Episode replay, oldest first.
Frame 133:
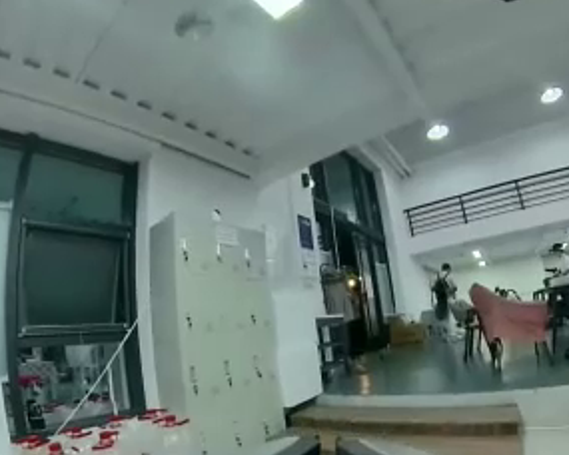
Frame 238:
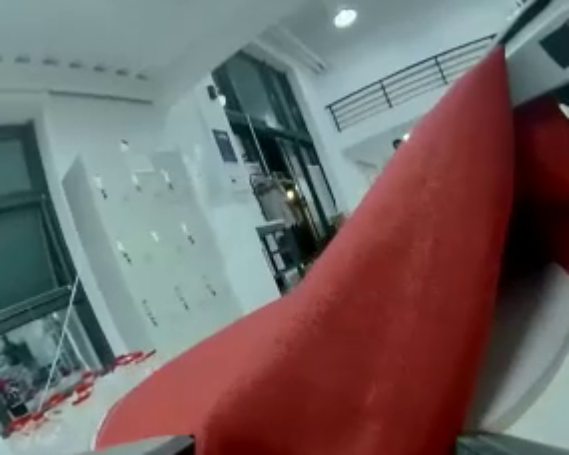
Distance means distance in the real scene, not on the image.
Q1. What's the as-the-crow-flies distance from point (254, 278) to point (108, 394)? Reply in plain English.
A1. The actual distance between point (254, 278) and point (108, 394) is close to 5.5 feet.

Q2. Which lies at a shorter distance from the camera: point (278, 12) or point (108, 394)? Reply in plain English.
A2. In this photo, of point (278, 12) and point (108, 394), the one closer to the camera is point (108, 394).

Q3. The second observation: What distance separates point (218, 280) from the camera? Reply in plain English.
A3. Point (218, 280) sits 8.4 feet from the camera.

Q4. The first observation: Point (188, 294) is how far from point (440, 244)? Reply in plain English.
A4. A straight line from point (440, 244) to point (188, 294) would be 19.1 feet long.

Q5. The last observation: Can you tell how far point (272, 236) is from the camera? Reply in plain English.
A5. The range from the camera to point (272, 236) is 13.7 feet.

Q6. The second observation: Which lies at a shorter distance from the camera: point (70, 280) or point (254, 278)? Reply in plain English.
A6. Looking at point (70, 280) and point (254, 278), the camera sits closer to point (70, 280).

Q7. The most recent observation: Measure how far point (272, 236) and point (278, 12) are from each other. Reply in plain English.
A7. Going straight from point (272, 236) to point (278, 12) covers 8.7 feet.

